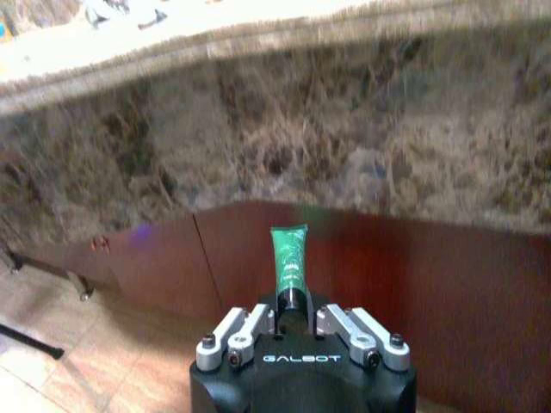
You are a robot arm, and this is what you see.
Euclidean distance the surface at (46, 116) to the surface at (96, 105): 7.4 cm
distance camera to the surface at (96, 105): 37.5 cm
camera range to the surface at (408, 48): 29.0 cm
